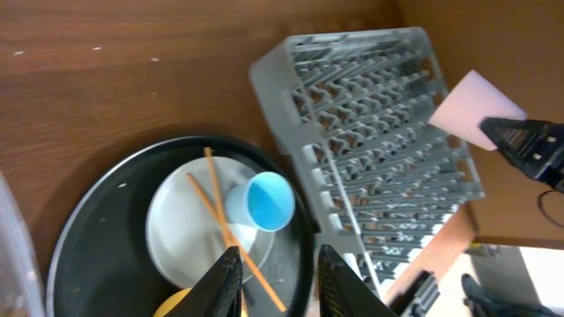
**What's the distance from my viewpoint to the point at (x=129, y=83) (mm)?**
390 millimeters

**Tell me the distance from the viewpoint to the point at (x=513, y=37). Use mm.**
693 millimeters

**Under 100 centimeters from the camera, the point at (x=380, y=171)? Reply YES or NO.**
YES

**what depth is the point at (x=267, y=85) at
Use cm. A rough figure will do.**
48 centimeters

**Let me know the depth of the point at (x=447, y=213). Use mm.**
703 millimeters

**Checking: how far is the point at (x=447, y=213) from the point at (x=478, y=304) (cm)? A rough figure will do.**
220 centimeters

